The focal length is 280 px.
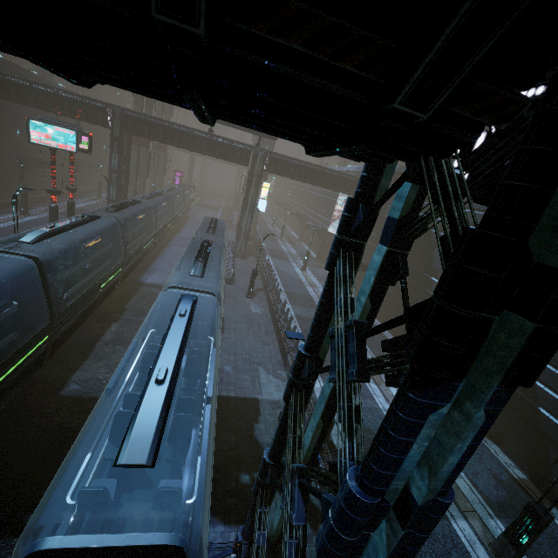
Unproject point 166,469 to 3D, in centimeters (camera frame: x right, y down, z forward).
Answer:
(-243, 413, 605)

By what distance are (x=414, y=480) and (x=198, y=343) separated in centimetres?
790

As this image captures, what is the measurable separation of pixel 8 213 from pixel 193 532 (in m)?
35.0

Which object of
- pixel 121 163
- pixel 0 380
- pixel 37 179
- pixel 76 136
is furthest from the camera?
pixel 37 179

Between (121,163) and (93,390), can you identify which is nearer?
(93,390)

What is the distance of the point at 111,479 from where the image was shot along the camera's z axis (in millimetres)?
5320

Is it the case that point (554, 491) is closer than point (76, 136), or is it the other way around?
point (554, 491)

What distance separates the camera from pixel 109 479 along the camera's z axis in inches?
209

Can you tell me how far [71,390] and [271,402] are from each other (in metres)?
8.92

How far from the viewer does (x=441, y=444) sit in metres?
3.15

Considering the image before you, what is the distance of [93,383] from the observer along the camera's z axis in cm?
1296

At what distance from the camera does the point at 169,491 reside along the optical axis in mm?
4848

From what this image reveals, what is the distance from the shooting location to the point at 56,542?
3.50m

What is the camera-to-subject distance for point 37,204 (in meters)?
32.6

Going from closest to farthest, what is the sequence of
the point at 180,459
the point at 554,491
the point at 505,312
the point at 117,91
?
the point at 505,312, the point at 180,459, the point at 554,491, the point at 117,91

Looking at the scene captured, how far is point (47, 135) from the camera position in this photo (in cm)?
1820

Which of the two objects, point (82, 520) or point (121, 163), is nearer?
point (82, 520)

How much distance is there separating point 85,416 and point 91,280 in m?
7.69

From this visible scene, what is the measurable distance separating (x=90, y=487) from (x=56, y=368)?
451 inches

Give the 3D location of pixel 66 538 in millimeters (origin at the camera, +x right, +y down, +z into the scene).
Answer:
(-2712, 3314, 3564)

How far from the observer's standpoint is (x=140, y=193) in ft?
123

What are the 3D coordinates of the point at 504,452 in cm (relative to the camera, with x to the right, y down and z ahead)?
(1129, 871, 1398)

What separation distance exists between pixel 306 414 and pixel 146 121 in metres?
28.3
